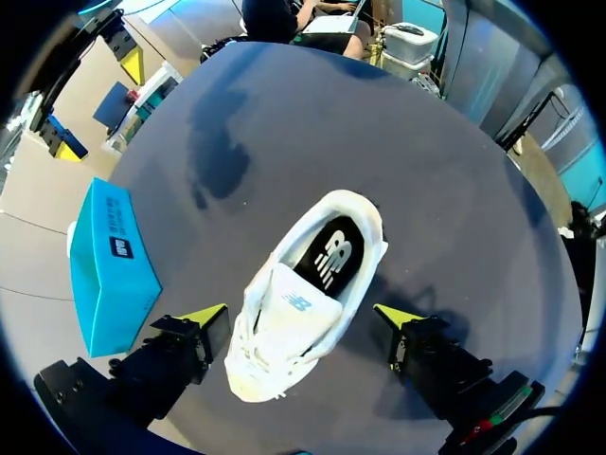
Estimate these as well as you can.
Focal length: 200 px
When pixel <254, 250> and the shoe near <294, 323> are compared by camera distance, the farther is pixel <254, 250>.
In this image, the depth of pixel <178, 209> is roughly 13.4 inches.
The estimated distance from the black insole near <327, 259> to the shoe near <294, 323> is 3.2 inches.
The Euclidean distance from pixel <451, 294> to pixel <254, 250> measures 11.1 inches.
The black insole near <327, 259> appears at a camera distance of 8.3 inches.
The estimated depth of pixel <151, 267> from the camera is 13.1 inches.
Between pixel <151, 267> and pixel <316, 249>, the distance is 14.1 inches.
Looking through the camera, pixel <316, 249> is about 8.5 inches away.
